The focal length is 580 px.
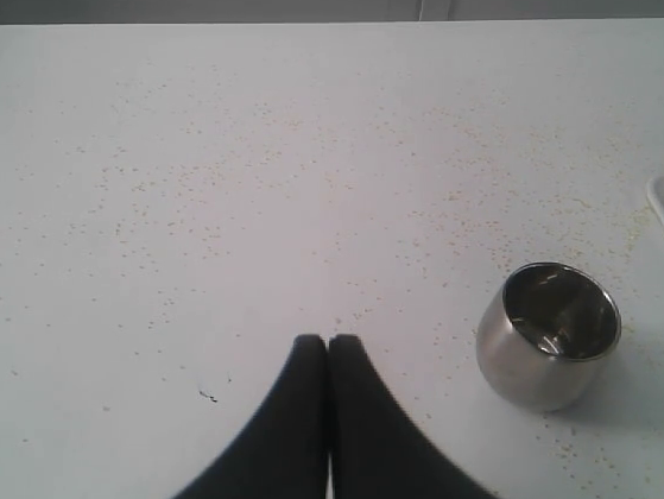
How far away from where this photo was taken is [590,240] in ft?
1.549

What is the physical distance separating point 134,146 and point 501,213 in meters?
0.326

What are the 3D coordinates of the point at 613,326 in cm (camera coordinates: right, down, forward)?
(15.7, 4.2, 33.6)

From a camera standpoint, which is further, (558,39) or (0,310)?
(558,39)

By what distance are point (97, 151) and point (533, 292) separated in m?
0.380

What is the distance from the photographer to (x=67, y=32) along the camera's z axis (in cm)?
63.0

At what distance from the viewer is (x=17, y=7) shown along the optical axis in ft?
3.184

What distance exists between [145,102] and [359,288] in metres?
0.292

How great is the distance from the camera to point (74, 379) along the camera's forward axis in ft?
1.249

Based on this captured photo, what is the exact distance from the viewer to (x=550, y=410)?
0.368 m

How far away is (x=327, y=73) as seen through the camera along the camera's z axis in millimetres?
602

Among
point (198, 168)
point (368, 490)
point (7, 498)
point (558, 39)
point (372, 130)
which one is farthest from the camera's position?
point (558, 39)

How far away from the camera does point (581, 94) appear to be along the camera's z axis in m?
0.592

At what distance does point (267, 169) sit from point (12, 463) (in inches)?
11.26

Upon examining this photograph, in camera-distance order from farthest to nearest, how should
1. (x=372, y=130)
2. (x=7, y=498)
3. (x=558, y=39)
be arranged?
1. (x=558, y=39)
2. (x=372, y=130)
3. (x=7, y=498)

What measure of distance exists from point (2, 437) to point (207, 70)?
15.31 inches

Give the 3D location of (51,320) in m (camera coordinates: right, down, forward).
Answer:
(-0.194, 0.049, 0.406)

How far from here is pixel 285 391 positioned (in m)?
0.093

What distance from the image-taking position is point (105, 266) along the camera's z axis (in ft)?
1.432

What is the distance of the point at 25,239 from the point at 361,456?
1.463ft

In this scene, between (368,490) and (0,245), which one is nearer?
(368,490)

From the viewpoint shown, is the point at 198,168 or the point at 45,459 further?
the point at 198,168

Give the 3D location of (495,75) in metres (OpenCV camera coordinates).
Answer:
(0.170, -0.181, 0.607)
